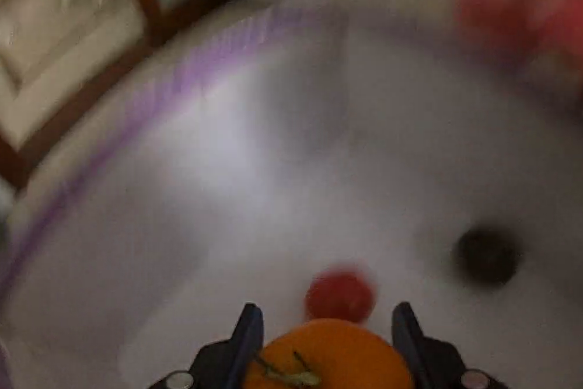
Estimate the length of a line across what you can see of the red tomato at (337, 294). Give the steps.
Actual span ≈ 3.8 cm
Edges: (308, 291), (374, 298)
Span in pixels = sqrt((374 - 308)^2 + (298 - 291)^2) = 66 px
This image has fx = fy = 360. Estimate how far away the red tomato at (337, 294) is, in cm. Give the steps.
Distance from the camera = focal length * actual span / span in pixels = 360 * 3.8 / 66 = 20.7 cm
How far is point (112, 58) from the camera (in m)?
1.103
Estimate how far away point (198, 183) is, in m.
0.183
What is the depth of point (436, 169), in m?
0.201
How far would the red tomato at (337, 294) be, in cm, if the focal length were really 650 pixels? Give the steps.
Distance from the camera = focal length * actual span / span in pixels = 650 * 3.8 / 66 = 37.4 cm
